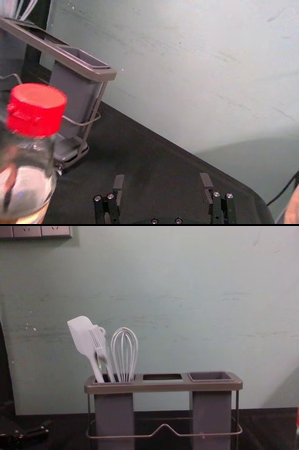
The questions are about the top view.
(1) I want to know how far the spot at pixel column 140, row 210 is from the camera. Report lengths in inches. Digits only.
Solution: 11.1
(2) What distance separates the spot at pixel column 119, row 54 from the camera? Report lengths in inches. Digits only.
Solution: 31.3
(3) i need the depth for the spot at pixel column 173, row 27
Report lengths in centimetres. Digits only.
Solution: 70.3
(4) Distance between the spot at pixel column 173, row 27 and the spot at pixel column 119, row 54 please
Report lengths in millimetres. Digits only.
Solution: 254
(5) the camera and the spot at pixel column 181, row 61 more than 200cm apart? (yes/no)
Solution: no
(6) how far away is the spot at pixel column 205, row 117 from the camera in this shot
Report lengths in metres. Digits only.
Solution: 0.760
